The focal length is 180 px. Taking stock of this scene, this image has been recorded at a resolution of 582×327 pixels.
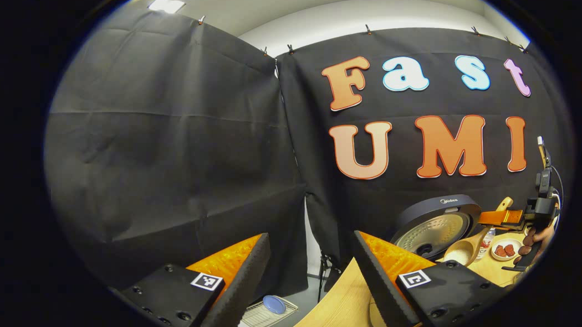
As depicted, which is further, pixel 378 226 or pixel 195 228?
pixel 378 226

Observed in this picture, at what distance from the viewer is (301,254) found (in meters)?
1.161

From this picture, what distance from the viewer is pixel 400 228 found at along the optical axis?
273 mm

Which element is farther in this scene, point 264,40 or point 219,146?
point 264,40

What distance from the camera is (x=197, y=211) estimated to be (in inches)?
19.55

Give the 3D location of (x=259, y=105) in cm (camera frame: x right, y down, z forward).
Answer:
(-17.3, -34.9, 89.7)

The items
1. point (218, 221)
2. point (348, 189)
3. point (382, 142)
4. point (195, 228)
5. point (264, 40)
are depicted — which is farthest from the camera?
point (264, 40)

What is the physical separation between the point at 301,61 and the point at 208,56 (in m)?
0.680

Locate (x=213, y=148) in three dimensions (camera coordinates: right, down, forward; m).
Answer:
(-0.284, -0.062, 0.604)

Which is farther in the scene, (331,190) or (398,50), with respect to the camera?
(331,190)

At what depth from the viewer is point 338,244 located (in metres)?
1.133

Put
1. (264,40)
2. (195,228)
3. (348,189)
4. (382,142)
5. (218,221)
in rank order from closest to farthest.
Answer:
(195,228)
(218,221)
(382,142)
(348,189)
(264,40)

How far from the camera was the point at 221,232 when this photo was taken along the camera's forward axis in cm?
55.6

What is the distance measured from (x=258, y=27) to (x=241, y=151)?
1686 millimetres

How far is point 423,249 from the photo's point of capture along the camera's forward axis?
305 millimetres

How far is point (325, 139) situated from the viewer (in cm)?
102.3

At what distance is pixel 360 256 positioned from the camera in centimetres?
11.7

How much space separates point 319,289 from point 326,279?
143 mm

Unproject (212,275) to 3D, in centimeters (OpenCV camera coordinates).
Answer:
(-4.9, 7.6, 7.8)

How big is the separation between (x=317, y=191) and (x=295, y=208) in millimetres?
196

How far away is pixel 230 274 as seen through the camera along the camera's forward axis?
8.3 centimetres

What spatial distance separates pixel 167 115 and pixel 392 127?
0.930m

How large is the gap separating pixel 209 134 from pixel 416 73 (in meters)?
0.985
